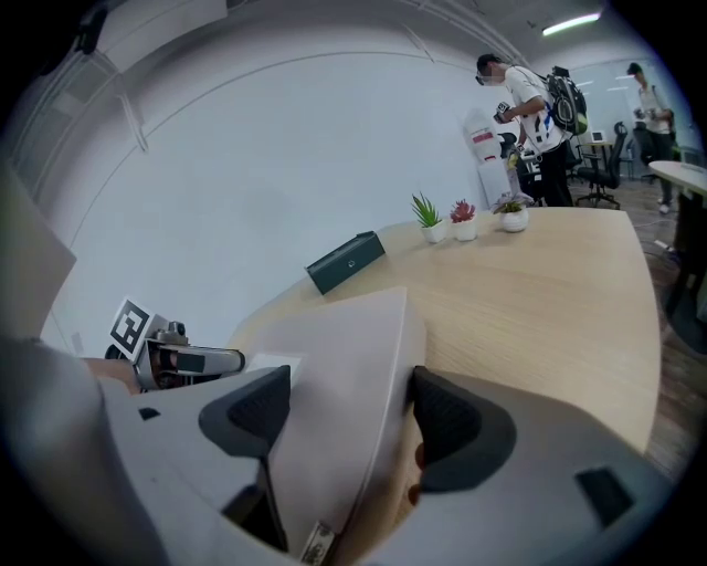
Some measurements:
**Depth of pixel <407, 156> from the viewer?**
937 millimetres.

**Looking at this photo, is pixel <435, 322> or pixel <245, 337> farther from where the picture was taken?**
Pixel <245, 337>.

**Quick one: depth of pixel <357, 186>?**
881 millimetres.

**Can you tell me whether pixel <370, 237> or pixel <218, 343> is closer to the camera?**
Pixel <370, 237>.

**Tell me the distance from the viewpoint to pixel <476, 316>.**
166 millimetres.

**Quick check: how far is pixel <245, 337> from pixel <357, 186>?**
934 millimetres.

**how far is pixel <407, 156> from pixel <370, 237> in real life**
898 millimetres.

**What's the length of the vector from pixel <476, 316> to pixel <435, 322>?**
50 millimetres.

